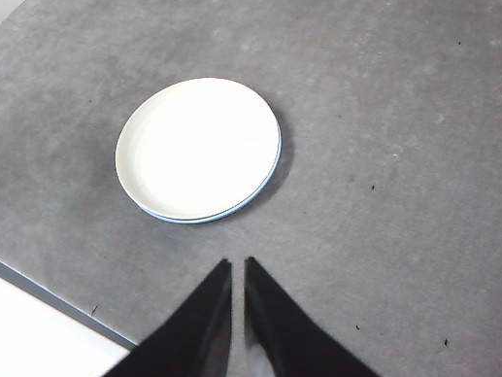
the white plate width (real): 20.3 cm
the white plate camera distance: 55.3 cm
